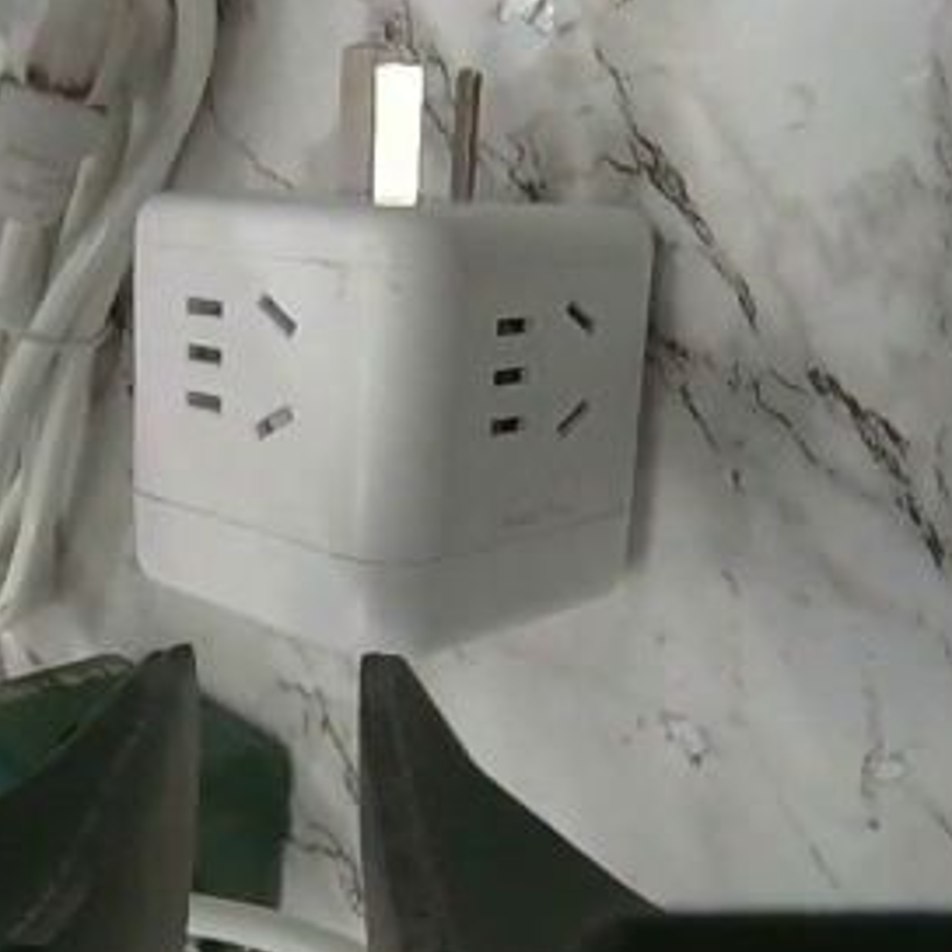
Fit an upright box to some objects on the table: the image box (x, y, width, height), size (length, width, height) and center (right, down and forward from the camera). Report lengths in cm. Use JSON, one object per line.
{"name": "white cube power strip", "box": [133, 49, 518, 605], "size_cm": [7.4, 6.6, 5.8], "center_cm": [-1.4, -2.3, 20.1]}

